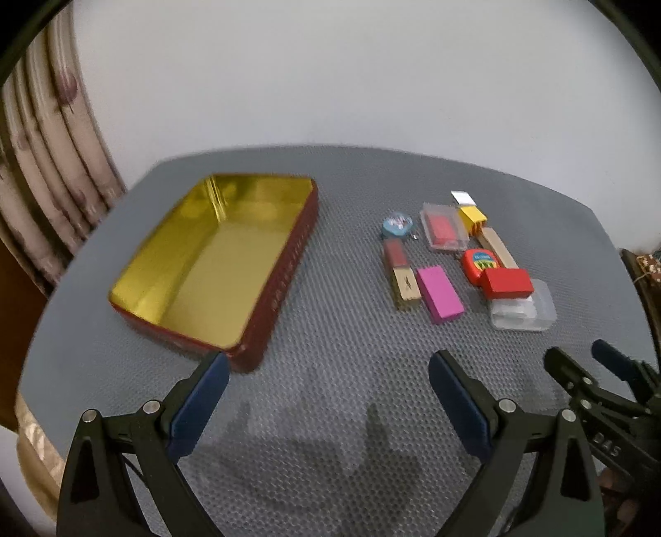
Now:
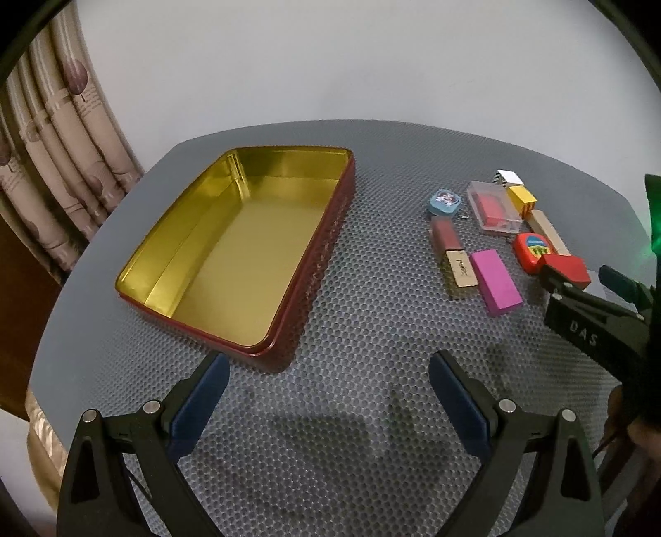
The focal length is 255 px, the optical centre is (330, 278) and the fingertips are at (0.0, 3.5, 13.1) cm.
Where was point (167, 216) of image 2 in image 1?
[153, 235]
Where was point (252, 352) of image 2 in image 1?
[228, 352]
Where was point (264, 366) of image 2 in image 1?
[237, 366]
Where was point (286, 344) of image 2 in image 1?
[256, 347]
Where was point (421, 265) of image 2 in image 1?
[373, 281]
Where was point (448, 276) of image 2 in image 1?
[396, 290]
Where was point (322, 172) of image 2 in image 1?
[289, 198]
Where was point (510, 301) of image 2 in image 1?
[452, 310]
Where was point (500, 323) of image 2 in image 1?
[443, 329]
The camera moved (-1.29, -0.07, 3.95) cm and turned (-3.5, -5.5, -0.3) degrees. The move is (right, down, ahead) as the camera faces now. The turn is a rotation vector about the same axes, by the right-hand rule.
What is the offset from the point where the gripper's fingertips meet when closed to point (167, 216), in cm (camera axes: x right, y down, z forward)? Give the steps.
Same point in image 1: (153, 235)
Lens distortion: too large to triangulate
Depth ~ 24.5 cm
Right of the camera ~ -18.9 cm
Down from the camera ~ -7.1 cm
Offset = (right, down, depth) - fingertips = (-18.9, -7.1, 24.5) - (0.0, 3.5, 13.1) = (-18.9, -10.6, 11.4) cm
Between the fingers? no
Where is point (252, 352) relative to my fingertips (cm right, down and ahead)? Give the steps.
Same point in image 1: (228, 352)
Lens distortion: too large to triangulate
Depth ~ 14.6 cm
Right of the camera ~ -4.8 cm
Down from the camera ~ 4.6 cm
Offset = (right, down, depth) - fingertips = (-4.8, 4.6, 14.6) - (0.0, 3.5, 13.1) = (-4.8, 1.1, 1.5) cm
Between the fingers? maybe
